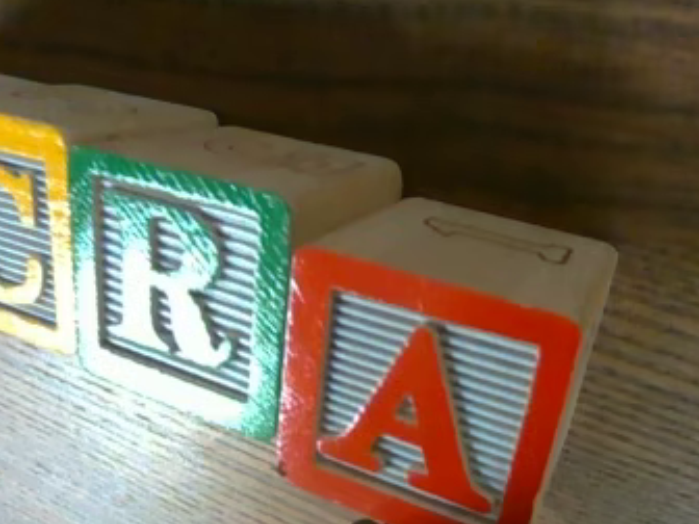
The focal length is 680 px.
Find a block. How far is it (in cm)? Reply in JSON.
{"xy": [448, 294], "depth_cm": 6.4}
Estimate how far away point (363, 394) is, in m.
0.070
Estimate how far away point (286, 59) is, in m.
0.096
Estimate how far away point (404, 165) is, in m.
0.094
